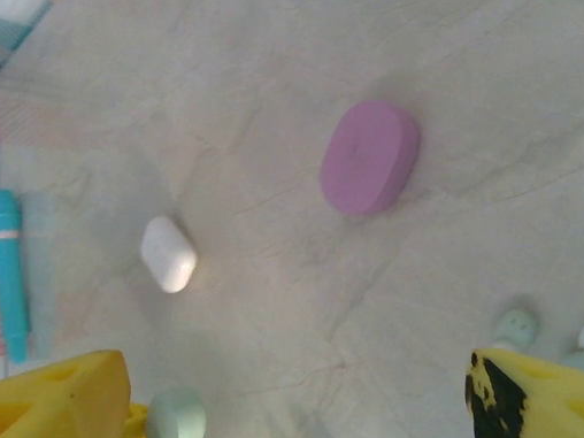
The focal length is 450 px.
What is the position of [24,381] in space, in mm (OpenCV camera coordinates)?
(-46, 28, 77)

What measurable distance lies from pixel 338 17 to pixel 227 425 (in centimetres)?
28.9

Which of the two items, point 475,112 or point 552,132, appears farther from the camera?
point 475,112

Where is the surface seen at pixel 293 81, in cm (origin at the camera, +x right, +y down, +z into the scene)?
(0.1, -8.9, 28.7)

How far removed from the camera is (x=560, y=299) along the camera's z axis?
189mm

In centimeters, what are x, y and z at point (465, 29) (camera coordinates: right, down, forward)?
(8.3, -9.1, 21.4)

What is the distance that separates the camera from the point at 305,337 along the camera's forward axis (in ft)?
0.927

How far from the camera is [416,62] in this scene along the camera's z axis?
230 millimetres

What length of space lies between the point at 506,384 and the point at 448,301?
0.149 meters

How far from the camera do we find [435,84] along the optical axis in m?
0.224

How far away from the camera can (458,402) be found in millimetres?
219

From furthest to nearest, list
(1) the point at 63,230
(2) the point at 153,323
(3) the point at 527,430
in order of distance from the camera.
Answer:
(1) the point at 63,230, (2) the point at 153,323, (3) the point at 527,430

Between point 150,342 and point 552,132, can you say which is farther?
point 150,342

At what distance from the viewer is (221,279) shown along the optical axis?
1.105 feet

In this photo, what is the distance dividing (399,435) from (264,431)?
10.4 centimetres

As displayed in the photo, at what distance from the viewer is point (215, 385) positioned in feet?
1.121

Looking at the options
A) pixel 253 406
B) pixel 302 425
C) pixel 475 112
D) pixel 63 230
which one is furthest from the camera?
pixel 63 230

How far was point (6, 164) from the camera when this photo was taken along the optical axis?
67.6cm

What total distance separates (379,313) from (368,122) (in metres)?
0.103

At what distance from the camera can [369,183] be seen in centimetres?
22.1

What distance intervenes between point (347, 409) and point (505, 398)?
20.0 centimetres

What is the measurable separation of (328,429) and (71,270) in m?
0.373

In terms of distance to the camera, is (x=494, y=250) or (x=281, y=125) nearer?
(x=494, y=250)
